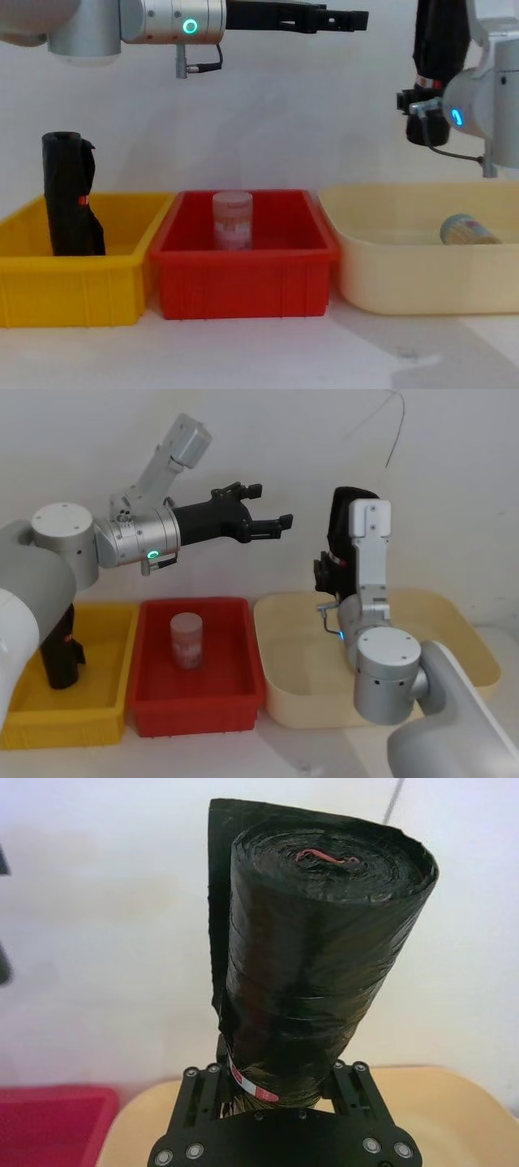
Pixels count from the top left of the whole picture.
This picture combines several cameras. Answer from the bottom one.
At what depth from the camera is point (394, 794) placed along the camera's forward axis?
0.678ft

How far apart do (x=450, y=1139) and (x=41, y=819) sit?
0.463 m

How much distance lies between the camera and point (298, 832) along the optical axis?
0.090 metres

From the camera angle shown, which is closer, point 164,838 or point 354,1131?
point 354,1131

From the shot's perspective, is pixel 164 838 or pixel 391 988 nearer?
pixel 164 838

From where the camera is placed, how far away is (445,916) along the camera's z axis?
0.255 meters

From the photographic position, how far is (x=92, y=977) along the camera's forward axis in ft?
0.851

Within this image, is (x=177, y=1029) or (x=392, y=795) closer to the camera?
(x=392, y=795)

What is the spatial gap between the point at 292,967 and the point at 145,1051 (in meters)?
0.267

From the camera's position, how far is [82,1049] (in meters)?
0.295

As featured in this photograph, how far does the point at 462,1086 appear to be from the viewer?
1.075ft

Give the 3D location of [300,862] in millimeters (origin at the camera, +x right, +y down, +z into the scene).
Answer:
(10, -28, 80)

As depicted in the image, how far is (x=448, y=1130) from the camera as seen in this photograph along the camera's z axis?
344 millimetres

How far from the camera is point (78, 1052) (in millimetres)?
296

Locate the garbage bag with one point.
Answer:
(312, 948)

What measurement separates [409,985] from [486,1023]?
0.335 feet

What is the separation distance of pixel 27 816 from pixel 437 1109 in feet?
1.470

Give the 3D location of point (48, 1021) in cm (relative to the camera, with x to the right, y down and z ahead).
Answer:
(-18.6, 4.3, 27.6)
